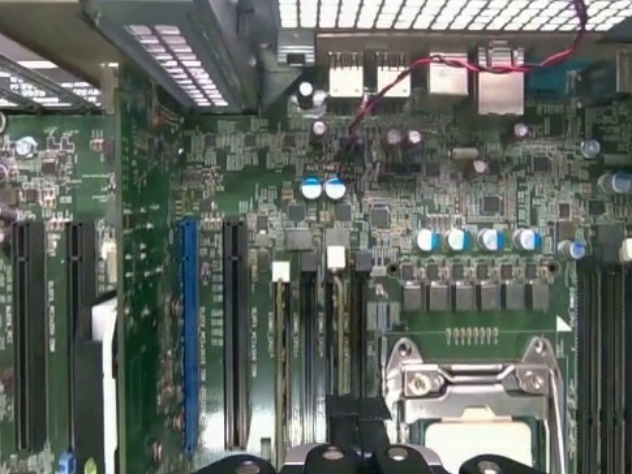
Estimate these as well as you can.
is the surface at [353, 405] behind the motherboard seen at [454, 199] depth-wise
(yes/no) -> no
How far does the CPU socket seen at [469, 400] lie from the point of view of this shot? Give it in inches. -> about 8.2 inches
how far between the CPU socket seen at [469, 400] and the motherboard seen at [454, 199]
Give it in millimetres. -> about 81 millimetres
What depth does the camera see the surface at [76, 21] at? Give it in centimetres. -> about 10.7 centimetres
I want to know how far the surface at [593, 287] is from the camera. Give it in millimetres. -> about 208 millimetres
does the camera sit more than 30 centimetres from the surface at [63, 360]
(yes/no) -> no
